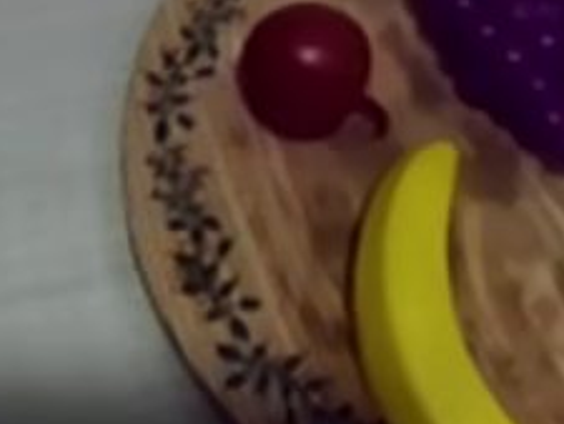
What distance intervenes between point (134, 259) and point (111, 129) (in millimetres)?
53

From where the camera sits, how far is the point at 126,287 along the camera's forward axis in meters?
0.342

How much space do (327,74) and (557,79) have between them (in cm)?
8.7

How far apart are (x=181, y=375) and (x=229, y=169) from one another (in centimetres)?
7.6

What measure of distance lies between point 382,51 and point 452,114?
0.124 ft

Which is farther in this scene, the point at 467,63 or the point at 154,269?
the point at 467,63

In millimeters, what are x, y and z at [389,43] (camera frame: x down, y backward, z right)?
(-68, -388, 43)

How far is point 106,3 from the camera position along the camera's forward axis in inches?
14.98

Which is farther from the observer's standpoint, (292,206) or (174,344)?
(292,206)

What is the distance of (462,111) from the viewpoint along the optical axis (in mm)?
382

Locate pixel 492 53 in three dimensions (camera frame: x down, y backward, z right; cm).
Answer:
(-6.0, -35.6, 7.8)

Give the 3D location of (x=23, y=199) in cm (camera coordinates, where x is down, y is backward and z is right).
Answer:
(-0.6, -34.9, -9.4)

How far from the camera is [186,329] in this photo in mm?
326

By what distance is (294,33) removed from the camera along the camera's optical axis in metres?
0.339

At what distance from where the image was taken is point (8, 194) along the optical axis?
349 mm

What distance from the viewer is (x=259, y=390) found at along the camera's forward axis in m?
0.323

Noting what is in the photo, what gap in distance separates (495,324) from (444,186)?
0.056 m

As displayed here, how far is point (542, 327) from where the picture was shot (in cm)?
35.3

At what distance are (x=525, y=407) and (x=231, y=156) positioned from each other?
0.140m

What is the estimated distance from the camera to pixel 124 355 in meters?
0.333
